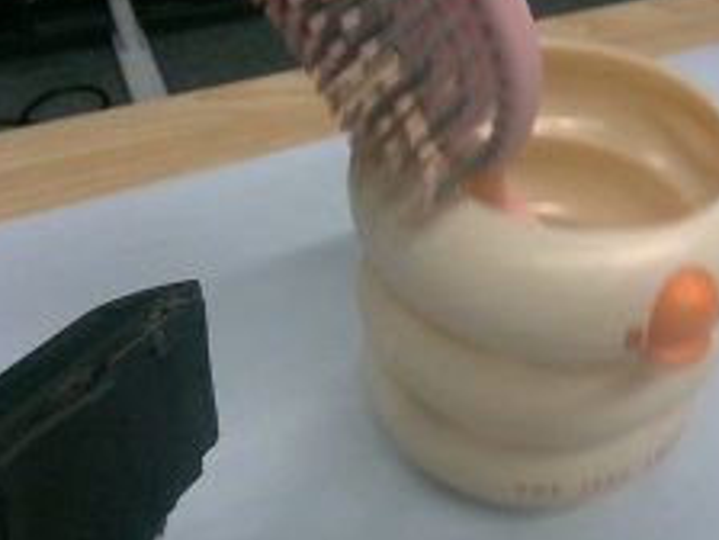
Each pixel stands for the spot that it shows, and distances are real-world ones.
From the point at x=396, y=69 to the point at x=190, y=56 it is sixty-four inches.
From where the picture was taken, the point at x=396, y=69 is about five inches away.
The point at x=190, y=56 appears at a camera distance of sixty-four inches.
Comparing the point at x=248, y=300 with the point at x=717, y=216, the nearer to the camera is the point at x=717, y=216.
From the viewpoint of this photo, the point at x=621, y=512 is seven inches away.
